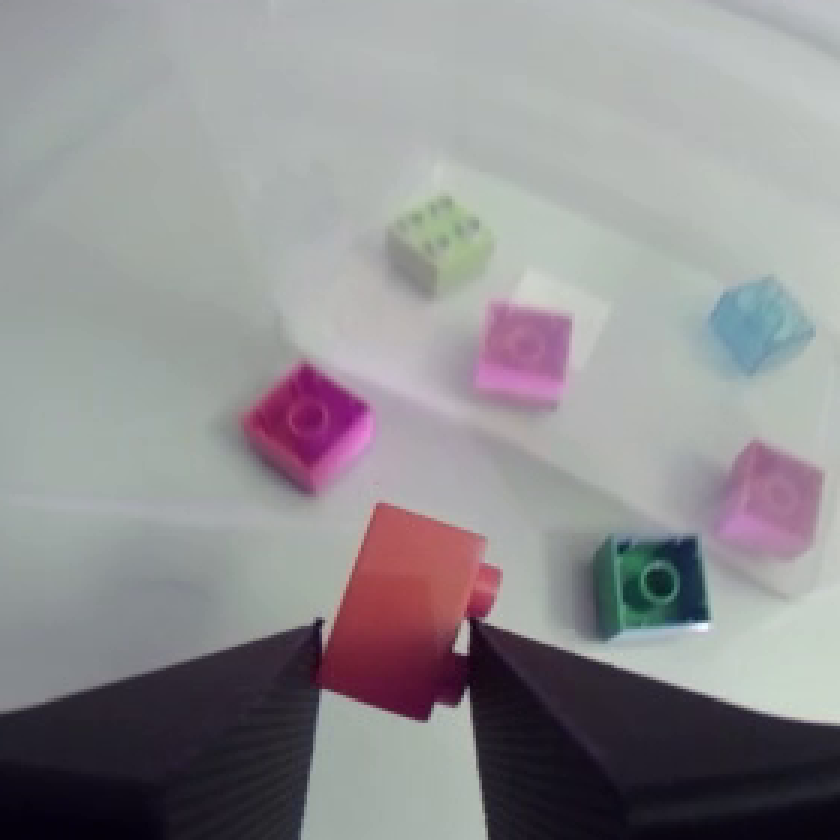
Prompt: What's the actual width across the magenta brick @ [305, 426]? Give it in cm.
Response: Roughly 3.6 cm

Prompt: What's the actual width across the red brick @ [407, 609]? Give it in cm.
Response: Roughly 2.0 cm

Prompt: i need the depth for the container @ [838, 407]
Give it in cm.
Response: Roughly 25.5 cm

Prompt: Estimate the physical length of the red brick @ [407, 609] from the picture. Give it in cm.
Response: Roughly 3.3 cm

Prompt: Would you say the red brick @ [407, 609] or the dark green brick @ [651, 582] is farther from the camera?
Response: The dark green brick

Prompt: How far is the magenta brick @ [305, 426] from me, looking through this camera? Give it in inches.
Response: Roughly 9.0 in

